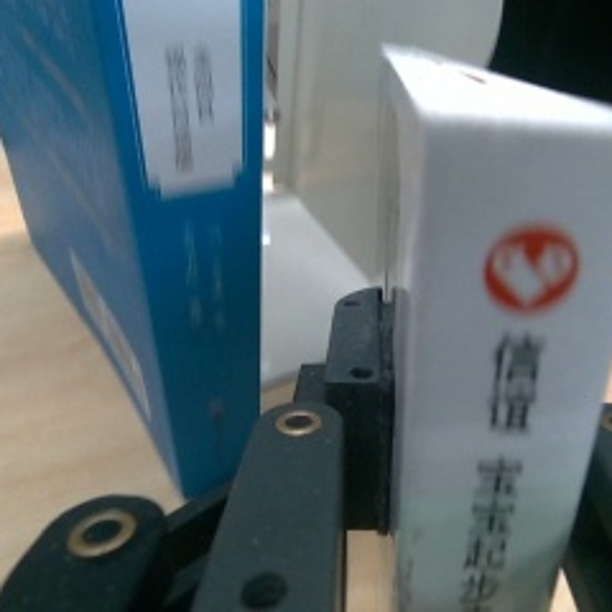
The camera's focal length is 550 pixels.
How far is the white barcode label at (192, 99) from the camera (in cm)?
9.5
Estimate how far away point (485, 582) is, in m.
0.070
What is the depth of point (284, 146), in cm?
31.9
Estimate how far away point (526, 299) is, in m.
0.053
